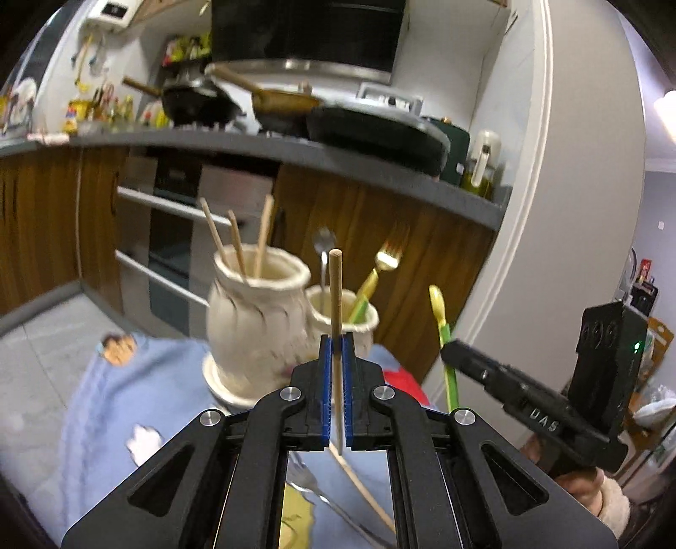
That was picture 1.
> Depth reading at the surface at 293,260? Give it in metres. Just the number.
0.247
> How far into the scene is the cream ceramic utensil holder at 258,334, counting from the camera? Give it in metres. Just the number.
0.198
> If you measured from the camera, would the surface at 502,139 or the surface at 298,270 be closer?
surface at 298,270
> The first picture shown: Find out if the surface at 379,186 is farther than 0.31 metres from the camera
Yes.
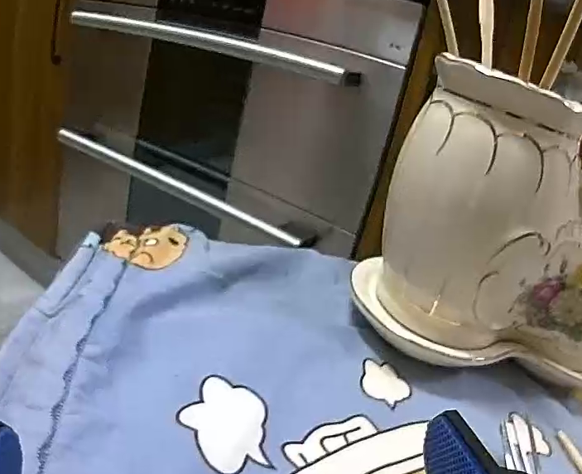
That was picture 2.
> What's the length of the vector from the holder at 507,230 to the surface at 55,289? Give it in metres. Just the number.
0.213
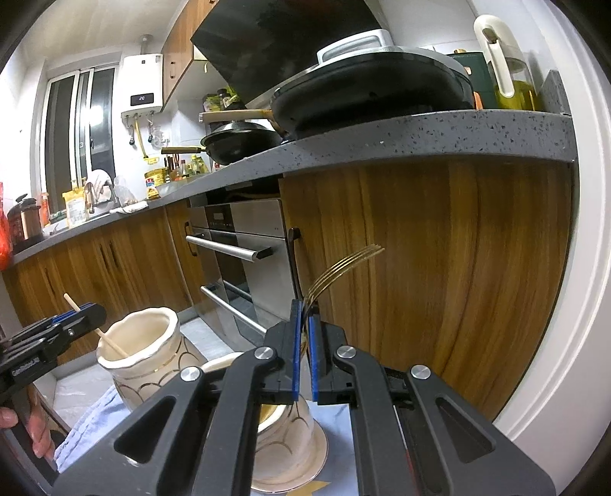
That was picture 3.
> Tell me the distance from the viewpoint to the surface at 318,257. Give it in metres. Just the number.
0.393
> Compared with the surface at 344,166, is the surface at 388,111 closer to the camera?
Yes.
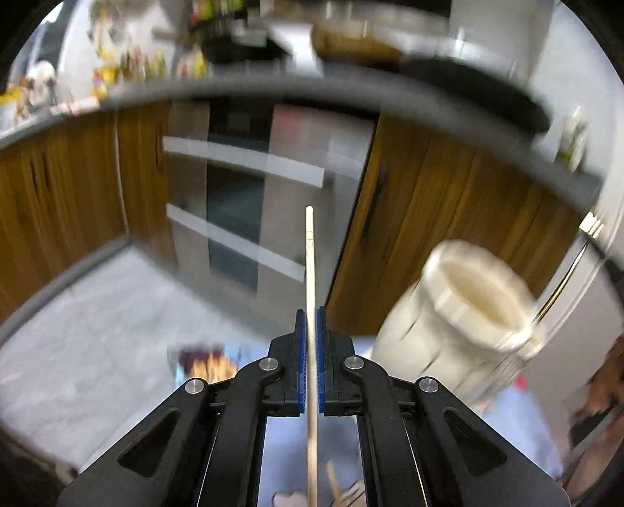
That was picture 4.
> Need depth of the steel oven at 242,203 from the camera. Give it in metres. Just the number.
0.546
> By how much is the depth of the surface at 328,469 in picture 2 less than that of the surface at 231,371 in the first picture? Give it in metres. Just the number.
0.034
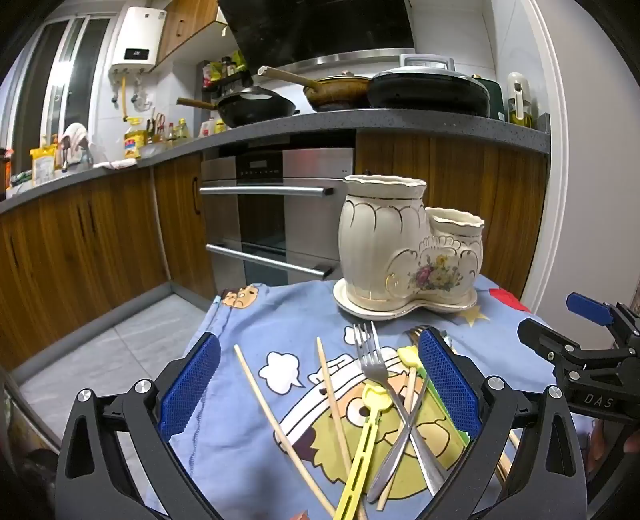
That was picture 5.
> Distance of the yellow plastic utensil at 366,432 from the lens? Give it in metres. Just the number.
0.135
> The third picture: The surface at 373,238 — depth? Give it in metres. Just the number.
0.304
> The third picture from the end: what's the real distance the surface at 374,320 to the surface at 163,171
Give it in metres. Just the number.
1.677
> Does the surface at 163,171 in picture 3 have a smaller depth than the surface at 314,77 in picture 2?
No.
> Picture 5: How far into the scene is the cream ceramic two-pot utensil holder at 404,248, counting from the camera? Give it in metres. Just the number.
0.215
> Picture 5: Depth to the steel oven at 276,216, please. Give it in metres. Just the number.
0.686
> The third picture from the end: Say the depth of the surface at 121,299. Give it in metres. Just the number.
1.014
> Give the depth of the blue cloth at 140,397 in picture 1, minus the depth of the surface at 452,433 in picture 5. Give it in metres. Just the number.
0.058
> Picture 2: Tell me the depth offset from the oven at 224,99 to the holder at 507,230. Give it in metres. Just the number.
-0.459
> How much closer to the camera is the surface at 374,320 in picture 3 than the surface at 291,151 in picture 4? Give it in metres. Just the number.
0.088
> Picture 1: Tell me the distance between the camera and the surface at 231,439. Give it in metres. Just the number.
0.061
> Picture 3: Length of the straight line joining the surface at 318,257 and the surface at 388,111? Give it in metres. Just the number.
0.253
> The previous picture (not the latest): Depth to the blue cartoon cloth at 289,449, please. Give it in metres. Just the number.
0.146
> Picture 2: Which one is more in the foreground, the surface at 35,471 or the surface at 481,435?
surface at 35,471
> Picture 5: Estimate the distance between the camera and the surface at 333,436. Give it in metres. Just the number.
0.140
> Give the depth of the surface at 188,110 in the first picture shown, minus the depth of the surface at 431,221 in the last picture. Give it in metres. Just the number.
0.466
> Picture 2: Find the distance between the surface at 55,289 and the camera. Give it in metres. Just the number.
0.229
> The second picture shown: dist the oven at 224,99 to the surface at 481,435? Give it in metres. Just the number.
0.559
